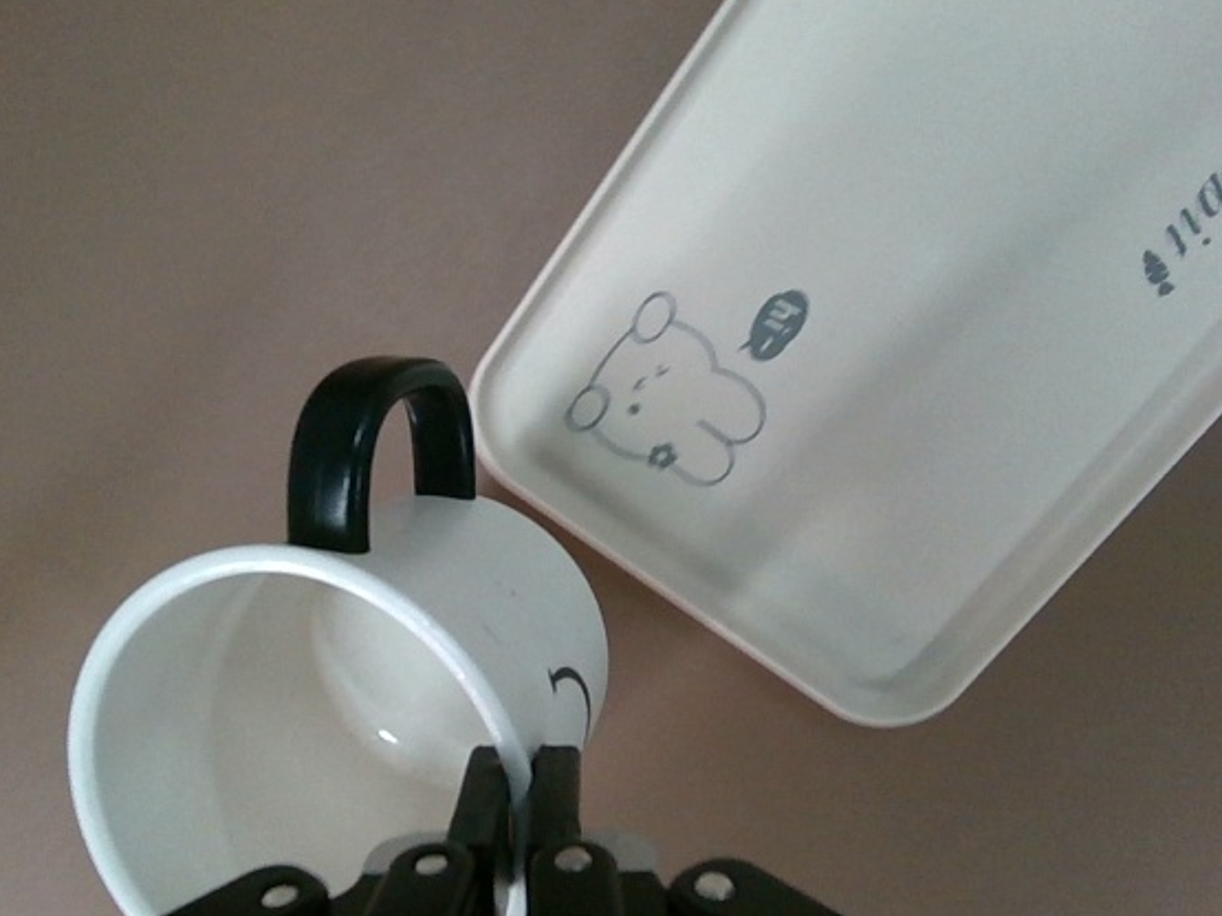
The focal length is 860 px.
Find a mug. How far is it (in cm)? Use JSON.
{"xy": [287, 705], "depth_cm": 20.8}
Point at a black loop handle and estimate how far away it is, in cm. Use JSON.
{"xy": [344, 410], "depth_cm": 15.2}
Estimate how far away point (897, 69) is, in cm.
28.6
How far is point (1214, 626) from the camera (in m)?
0.324
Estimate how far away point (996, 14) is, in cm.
27.9
